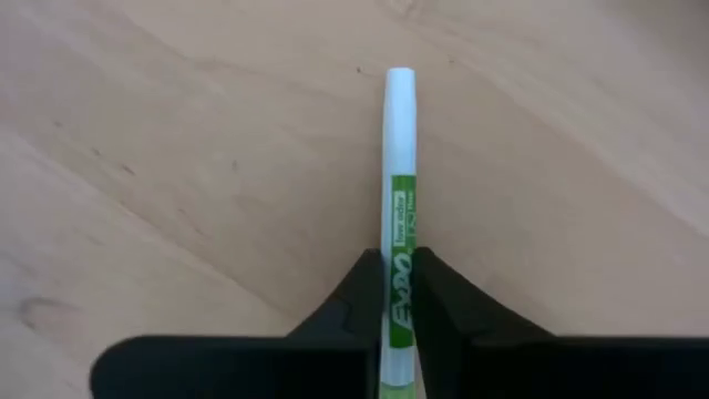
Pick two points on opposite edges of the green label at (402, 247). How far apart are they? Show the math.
Actual size ≈ 4.8 cm
Edges: (401, 347), (404, 175)
Size in pixels = √((404 − 401)² + (347 − 175)²) = 172 px
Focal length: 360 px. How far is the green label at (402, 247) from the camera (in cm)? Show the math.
Distance = focal length × actual size / size in pixels = 360 × 4.8 / 172 = 10.0 cm
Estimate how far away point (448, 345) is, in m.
0.066
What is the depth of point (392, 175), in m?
0.104
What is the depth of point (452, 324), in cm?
6.5
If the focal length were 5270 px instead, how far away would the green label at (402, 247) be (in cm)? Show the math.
Distance = focal length × actual size / size in pixels = 5270 × 4.8 / 172 = 147.1 cm
